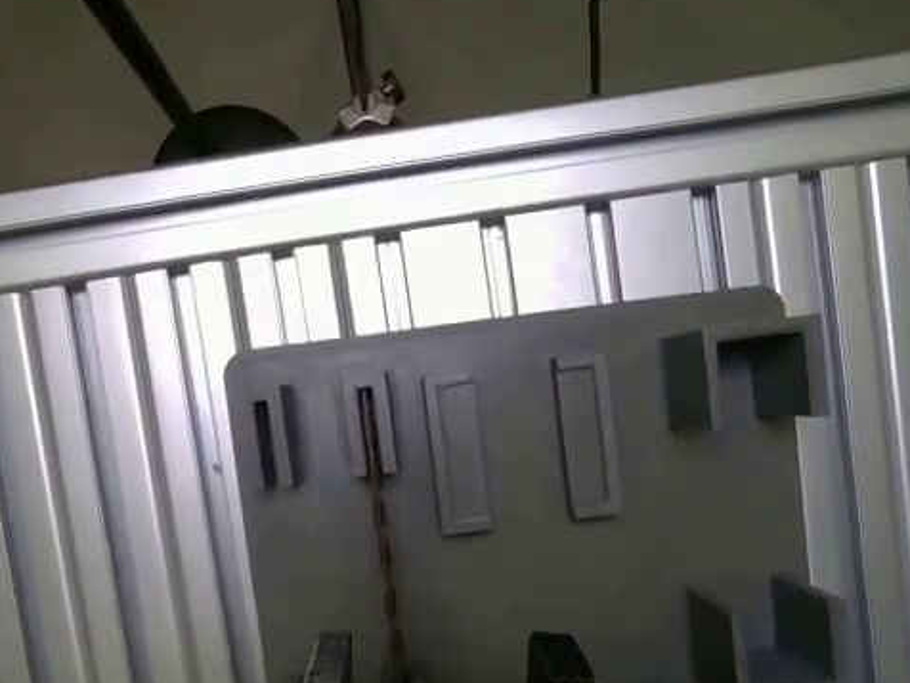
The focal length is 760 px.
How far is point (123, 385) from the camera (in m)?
0.286
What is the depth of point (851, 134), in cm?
27.4
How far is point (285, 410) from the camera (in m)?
0.264
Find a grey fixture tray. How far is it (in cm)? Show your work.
Pixel: (591, 463)
Edge pixels: (258, 618), (804, 548)
Size in pixels = √((804 - 258)² + (618 - 548)²) = 550 px
True size ≈ 20.4 cm
Distance = focal length · true size / size in pixels = 760 · 20.4 / 550 = 28.2 cm
